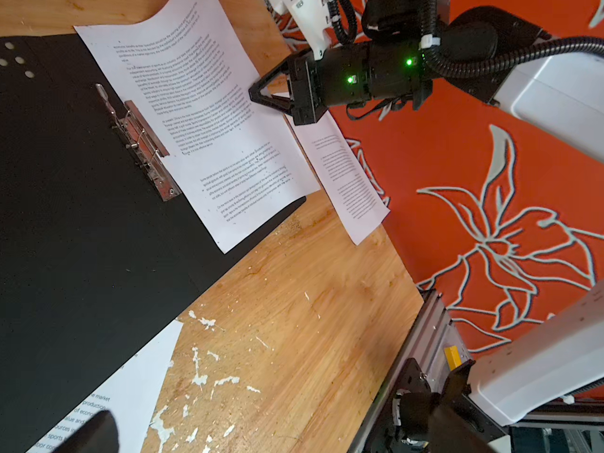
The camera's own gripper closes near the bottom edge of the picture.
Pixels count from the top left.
To center the gripper on the black folder at column 5, row 258, go left or right?

left

how to center the jaws on the metal clip at column 136, row 133? left or right, up or down, how much
I need it in m.

left by 0.152, then up by 0.028

How far does the black folder at column 5, row 258 lie from the point of view of this shot (m)?

0.260

